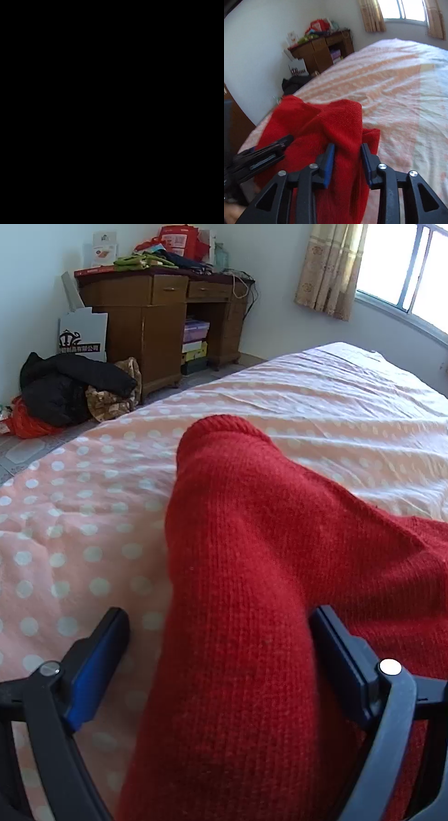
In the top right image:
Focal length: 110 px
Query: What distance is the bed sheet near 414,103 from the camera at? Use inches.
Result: approx. 7.0 in
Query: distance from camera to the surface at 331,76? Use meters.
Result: approx. 0.371 m
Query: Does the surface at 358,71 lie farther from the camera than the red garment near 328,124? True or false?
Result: true
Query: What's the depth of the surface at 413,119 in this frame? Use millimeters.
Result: approx. 152 mm
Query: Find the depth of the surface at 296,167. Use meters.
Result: approx. 0.113 m
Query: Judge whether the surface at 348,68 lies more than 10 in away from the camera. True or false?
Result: true
